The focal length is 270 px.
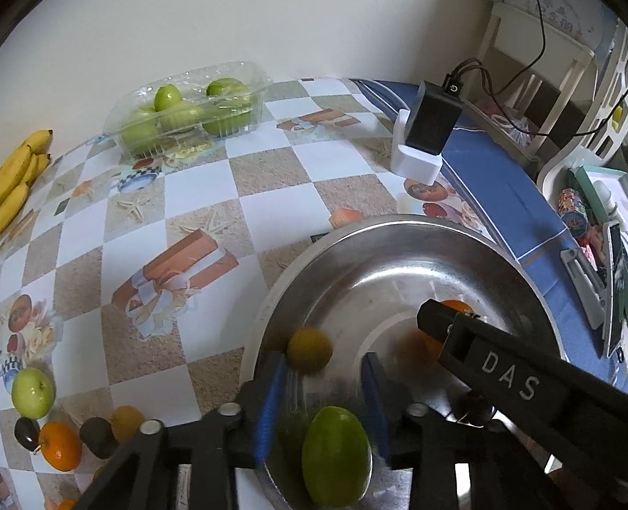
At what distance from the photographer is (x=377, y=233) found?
0.172 meters

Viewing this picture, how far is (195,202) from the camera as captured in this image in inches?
8.29

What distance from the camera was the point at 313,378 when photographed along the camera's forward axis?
144 millimetres

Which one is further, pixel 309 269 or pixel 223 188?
pixel 223 188

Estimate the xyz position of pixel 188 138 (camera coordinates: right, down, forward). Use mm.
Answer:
(-136, -131, 250)

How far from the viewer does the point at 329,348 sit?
0.144 metres

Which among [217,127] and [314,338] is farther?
[217,127]

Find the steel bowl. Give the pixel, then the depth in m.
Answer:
(403, 230), 0.177 m

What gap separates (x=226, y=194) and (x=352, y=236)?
118 mm

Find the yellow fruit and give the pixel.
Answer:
(310, 349)

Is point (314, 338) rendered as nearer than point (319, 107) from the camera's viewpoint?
Yes

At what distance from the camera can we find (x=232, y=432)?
6.6 centimetres

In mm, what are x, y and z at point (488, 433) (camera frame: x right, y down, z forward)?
(54, 53, 55)

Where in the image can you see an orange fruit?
(65,508)

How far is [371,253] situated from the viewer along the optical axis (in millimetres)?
177

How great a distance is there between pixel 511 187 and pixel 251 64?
0.380 meters

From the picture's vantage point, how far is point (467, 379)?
0.194 feet

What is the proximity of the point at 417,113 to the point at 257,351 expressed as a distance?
22.7 centimetres

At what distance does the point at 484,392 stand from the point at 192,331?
16.0 centimetres

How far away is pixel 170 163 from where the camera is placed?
238 mm
